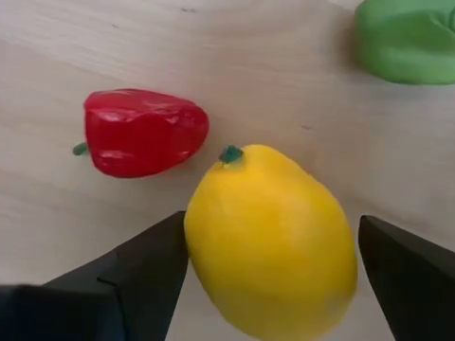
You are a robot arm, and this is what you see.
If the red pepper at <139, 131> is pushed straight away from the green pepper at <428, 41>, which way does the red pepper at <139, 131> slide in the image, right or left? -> left
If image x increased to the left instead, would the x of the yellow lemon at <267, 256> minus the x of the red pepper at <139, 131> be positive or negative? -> negative
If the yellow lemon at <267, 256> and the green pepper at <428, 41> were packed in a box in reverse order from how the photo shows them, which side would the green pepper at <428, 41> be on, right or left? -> left
